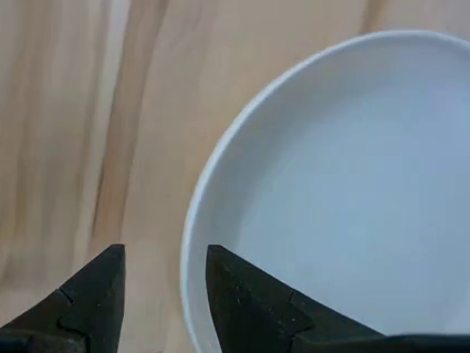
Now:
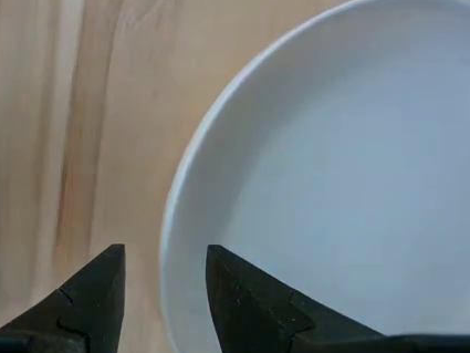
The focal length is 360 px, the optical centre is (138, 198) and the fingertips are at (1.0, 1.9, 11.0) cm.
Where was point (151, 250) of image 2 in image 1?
[174, 243]
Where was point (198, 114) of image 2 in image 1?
[222, 126]
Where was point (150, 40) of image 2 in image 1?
[184, 61]
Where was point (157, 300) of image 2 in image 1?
[177, 290]
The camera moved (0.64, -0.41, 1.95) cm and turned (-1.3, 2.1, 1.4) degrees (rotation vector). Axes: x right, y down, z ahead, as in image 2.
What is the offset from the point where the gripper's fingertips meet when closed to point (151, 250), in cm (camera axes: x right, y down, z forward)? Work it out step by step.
Match in image 1: (174, 243)
Lens distortion: small, but the point shifts too little to triangulate reliably
Estimated depth ≈ 14.4 cm
Right of the camera = (x − centre x) × depth / focal length = (151 − 138) × 14.4 / 360 = 0.5 cm
Down from the camera = (y − centre y) × depth / focal length = (250 − 198) × 14.4 / 360 = 2.1 cm
From the fingertips = (right, down, depth) − fingertips = (0.5, 2.1, 14.4) − (1.0, 1.9, 11.0) = (-0.5, 0.2, 3.4) cm
Between the fingers? no
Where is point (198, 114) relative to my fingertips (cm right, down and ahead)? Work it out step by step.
Match in image 1: (222, 126)
Lens distortion: small
Corrected for the turn = (222, 126) rotated by (1.3, -2.1, -1.4) degrees = (207, 116)
Shift in x = 207 − 198 = 9 px, too small to triangulate
Estimated depth ≈ 13.8 cm
Right of the camera = (x − centre x) × depth / focal length = (198 − 138) × 13.8 / 360 = 2.3 cm
Down from the camera = (y − centre y) × depth / focal length = (114 − 198) × 13.8 / 360 = -3.2 cm
From the fingertips = (right, down, depth) − fingertips = (2.3, -3.2, 13.8) − (1.0, 1.9, 11.0) = (1.3, -5.1, 2.8) cm
Between the fingers? no
